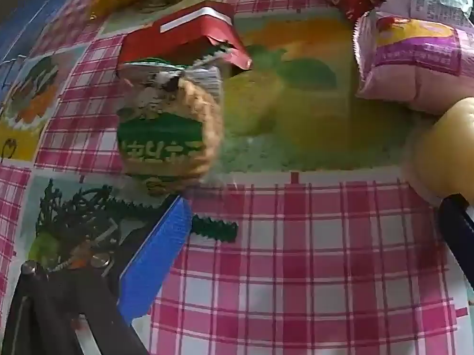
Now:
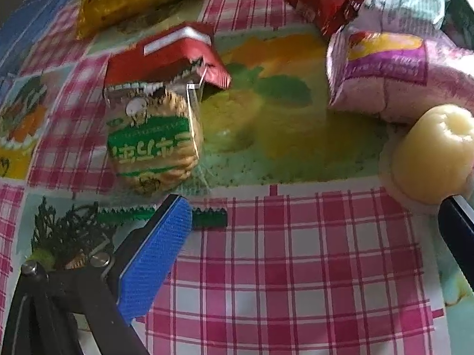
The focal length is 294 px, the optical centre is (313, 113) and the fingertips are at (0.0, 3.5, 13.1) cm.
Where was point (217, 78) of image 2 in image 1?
[238, 59]
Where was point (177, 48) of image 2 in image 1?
[196, 27]
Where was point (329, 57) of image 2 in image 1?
[356, 42]
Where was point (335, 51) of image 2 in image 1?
[362, 36]
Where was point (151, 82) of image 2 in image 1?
[166, 67]
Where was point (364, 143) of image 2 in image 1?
[390, 131]
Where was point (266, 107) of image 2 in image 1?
[289, 90]
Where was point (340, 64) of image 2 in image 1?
[368, 49]
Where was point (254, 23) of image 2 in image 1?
[276, 6]
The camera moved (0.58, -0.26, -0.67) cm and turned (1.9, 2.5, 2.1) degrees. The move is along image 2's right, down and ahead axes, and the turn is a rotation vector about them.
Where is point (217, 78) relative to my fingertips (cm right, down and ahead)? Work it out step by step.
In image 1: (238, 59)
Lens distortion: small
Corrected for the turn = (238, 59) rotated by (-1.9, -2.5, -2.1) degrees = (223, 71)
Parallax in y = 71 − 78 = -7 px, too small to triangulate
Depth ≈ 16.3 cm
Right of the camera ≈ -5.6 cm
Down from the camera ≈ -2.0 cm
From the fingertips = (right, down, depth) − fingertips = (-5.6, -2.0, 16.3) − (0.0, 3.5, 13.1) = (-5.6, -5.5, 3.2) cm
Would closing now pinch that exact spot? no
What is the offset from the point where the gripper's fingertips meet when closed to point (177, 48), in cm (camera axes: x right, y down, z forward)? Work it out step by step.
In image 1: (196, 27)
Lens distortion: too large to triangulate
Depth ≈ 15.4 cm
Right of the camera ≈ -7.9 cm
Down from the camera ≈ -3.8 cm
From the fingertips = (right, down, depth) − fingertips = (-7.9, -3.8, 15.4) − (0.0, 3.5, 13.1) = (-7.9, -7.3, 2.3) cm
Would closing now pinch that exact spot? no
